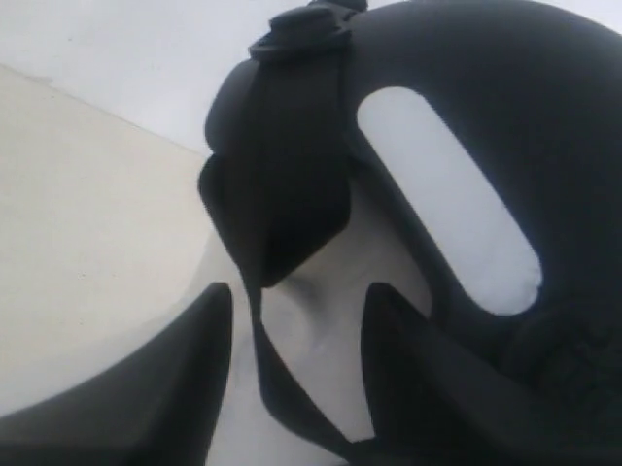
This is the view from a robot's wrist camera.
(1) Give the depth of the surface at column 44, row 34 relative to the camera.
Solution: 52.8 cm
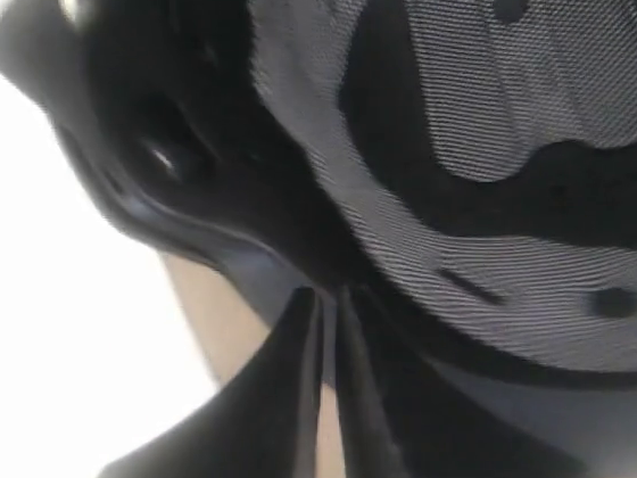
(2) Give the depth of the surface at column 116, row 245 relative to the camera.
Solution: 27.5 cm
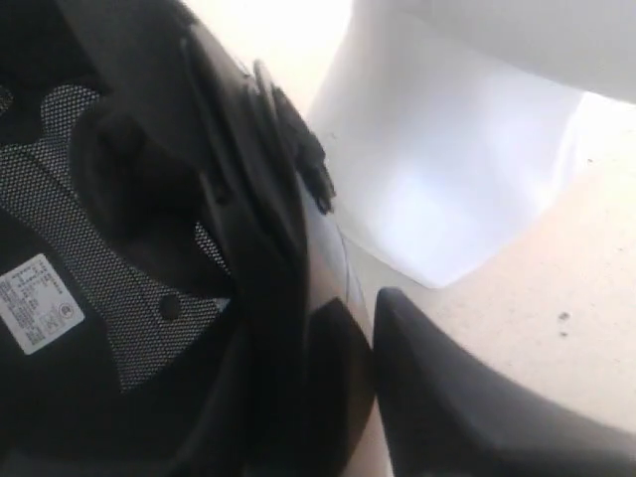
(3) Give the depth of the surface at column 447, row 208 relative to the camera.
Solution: 25.8 cm
